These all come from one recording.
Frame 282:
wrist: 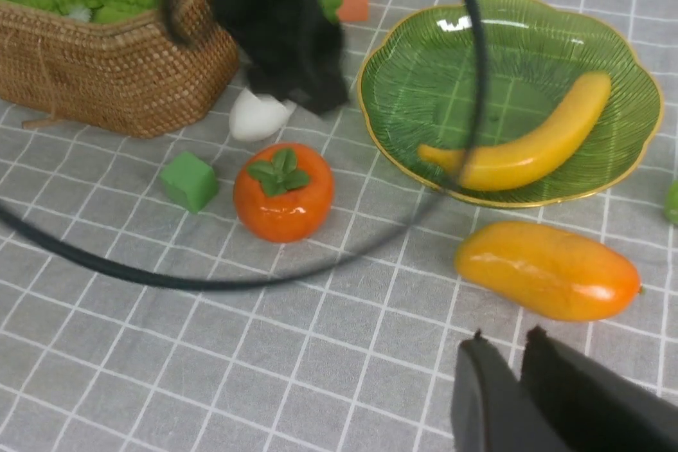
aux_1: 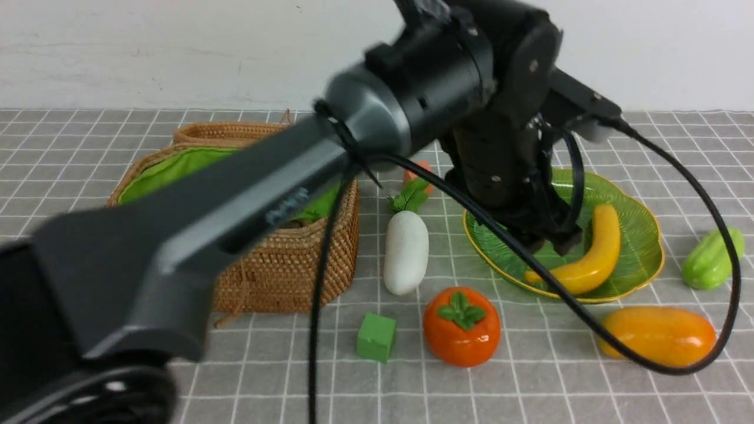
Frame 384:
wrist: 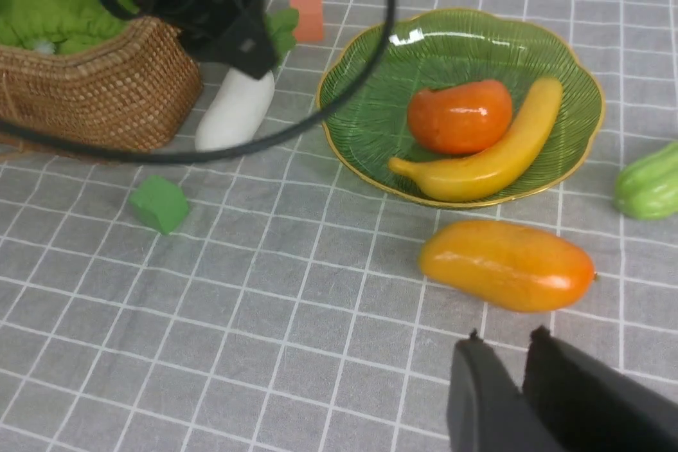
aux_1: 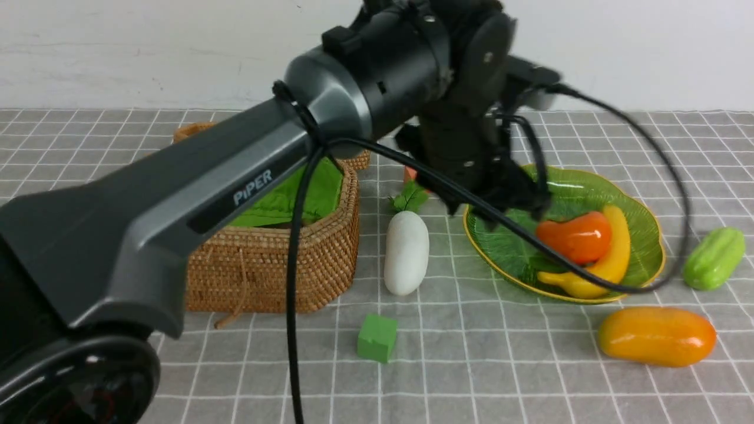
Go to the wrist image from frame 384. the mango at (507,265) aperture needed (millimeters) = 62
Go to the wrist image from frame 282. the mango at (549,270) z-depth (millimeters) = 402
